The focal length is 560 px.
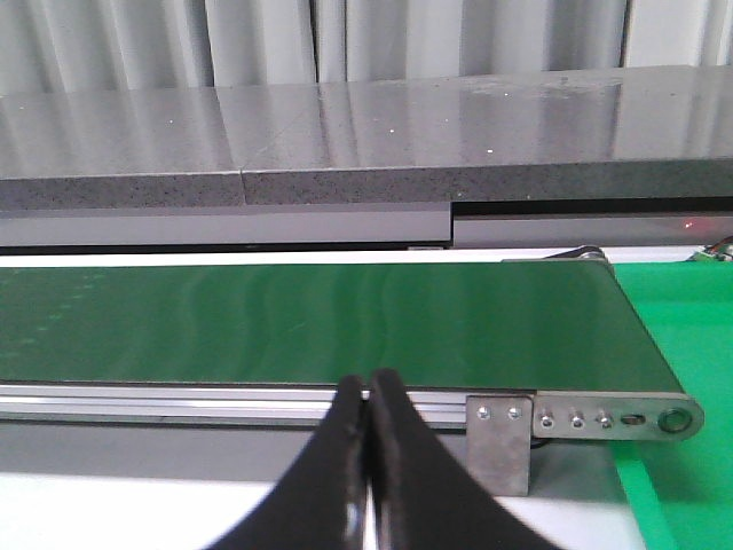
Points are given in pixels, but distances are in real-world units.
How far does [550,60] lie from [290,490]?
1.254 meters

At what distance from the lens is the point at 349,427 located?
9.0 cm

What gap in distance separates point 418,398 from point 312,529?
245 millimetres

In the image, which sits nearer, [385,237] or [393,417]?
[393,417]

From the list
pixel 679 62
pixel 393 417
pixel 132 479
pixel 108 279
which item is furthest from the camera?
pixel 679 62

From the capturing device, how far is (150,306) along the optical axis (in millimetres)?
408

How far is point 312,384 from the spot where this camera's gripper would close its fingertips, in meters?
0.204

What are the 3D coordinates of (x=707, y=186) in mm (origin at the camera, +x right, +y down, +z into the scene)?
(326, -75, 549)

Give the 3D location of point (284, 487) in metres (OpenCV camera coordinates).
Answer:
(-0.011, 0.030, 0.075)

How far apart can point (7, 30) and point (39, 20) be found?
77 millimetres

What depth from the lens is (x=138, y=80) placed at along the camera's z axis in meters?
1.291

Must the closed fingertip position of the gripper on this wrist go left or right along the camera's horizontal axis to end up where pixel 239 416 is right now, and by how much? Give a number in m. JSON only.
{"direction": "left", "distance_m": 0.077}

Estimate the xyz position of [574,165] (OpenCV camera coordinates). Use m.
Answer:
(0.201, -0.096, 0.557)

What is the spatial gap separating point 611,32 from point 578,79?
0.595 ft

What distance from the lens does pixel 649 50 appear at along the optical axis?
1098 mm

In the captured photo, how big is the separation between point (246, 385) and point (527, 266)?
8.77 inches

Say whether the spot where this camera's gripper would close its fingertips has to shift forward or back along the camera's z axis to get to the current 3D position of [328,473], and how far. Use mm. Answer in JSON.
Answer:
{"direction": "back", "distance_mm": 40}

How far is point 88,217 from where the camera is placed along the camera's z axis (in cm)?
66.0

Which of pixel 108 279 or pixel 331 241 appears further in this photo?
pixel 331 241

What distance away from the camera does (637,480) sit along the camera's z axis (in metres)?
0.281

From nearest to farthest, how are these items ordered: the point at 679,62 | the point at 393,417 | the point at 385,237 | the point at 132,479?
the point at 393,417
the point at 132,479
the point at 385,237
the point at 679,62

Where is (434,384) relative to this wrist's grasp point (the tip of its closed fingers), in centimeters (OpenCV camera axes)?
(3.4, 3.4, 18.8)

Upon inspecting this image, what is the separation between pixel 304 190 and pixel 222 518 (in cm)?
35.8

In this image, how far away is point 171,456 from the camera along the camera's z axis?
0.374 metres

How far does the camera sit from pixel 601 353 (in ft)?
1.044

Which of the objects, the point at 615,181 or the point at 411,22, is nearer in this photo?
the point at 615,181

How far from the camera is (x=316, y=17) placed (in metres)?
1.219
